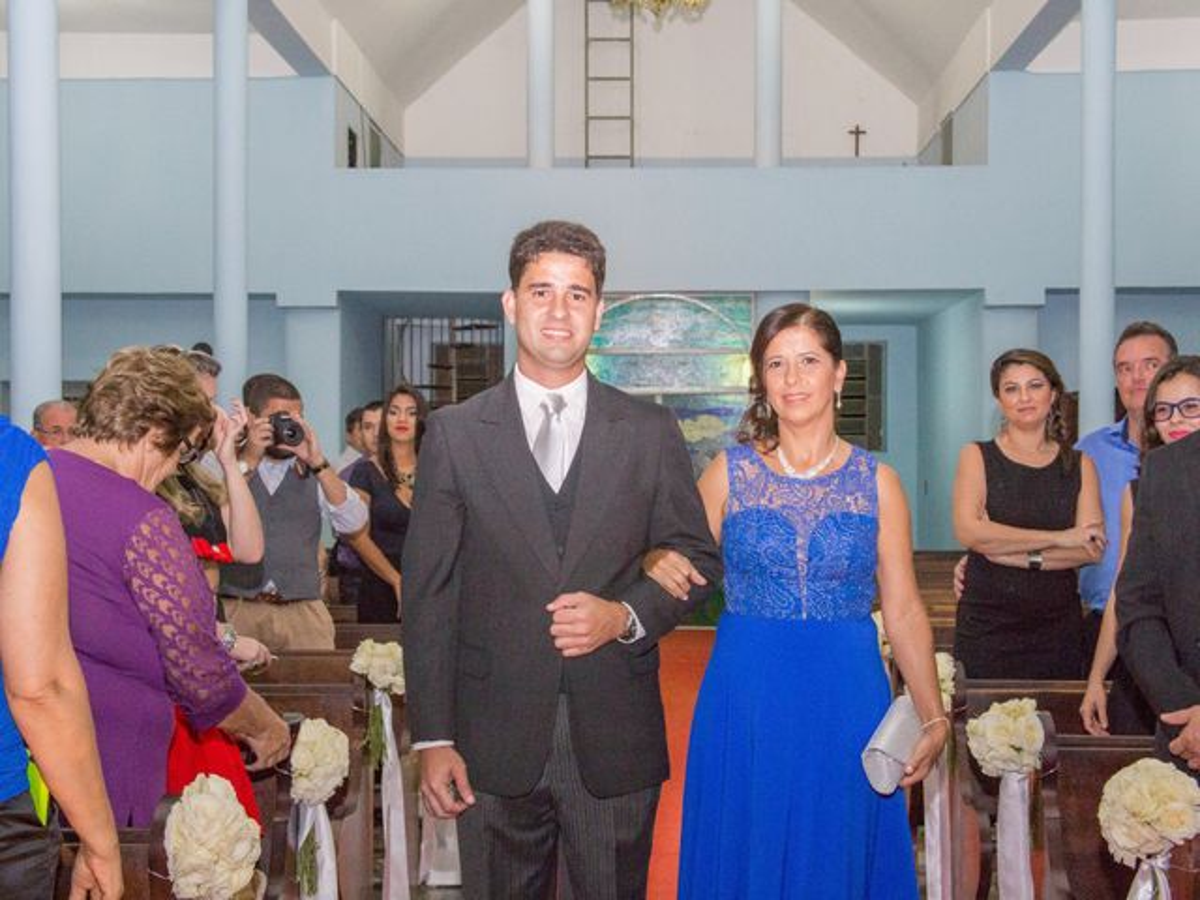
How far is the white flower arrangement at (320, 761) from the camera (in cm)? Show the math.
Endpoints: (319, 717), (319, 804)
Actual size ~ 21.6 cm
Size in pixels = 804 - 717 = 87 px
Focal length ~ 1510 px
Depth = focal length * actual size / size in pixels = 1510 * 21.6 / 87 = 374.9 cm
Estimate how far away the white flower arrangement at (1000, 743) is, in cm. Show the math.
Endpoints: (999, 702), (999, 777)
Actual size ~ 19.5 cm
Size in pixels = 777 - 702 = 75 px
Depth = focal length * actual size / size in pixels = 1510 * 19.5 / 75 = 392.6 cm
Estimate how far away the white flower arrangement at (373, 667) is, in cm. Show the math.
Endpoints: (391, 640), (391, 695)
Actual size ~ 18.3 cm
Size in pixels = 695 - 640 = 55 px
Depth = focal length * actual size / size in pixels = 1510 * 18.3 / 55 = 502.4 cm
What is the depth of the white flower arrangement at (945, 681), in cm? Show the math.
Endpoints: (940, 651), (949, 712)
Actual size ~ 18.6 cm
Size in pixels = sqrt((949 - 940)**2 + (712 - 651)**2) = 62 px
Depth = focal length * actual size / size in pixels = 1510 * 18.6 / 62 = 453.0 cm
